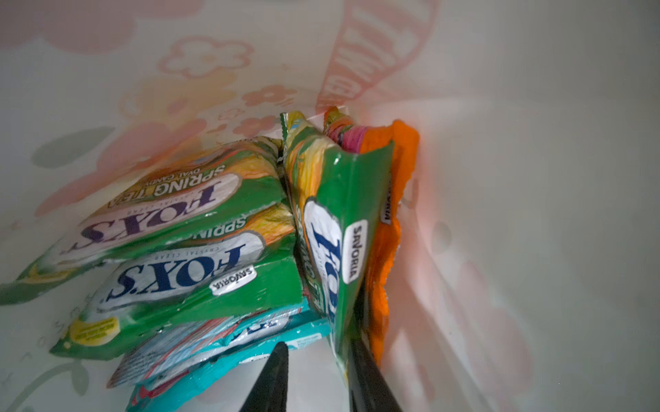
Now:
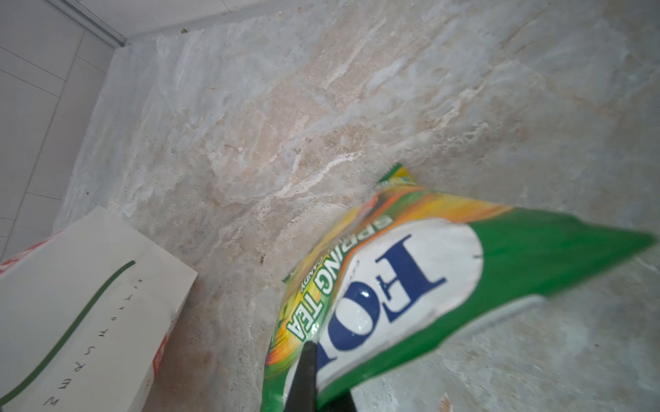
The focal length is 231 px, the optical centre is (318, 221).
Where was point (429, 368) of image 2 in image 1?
out of view
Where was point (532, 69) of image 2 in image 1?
out of view
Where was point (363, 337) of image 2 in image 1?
moved
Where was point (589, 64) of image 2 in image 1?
out of view
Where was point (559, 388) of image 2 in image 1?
out of view
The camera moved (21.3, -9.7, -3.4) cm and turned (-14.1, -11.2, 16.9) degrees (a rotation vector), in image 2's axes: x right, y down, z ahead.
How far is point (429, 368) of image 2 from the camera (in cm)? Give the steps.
In image 1: out of view, so can't triangulate
Depth by eye: about 14.8 cm
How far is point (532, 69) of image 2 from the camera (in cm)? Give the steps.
In image 1: out of view, so can't triangulate
Depth by eye: about 15.5 cm
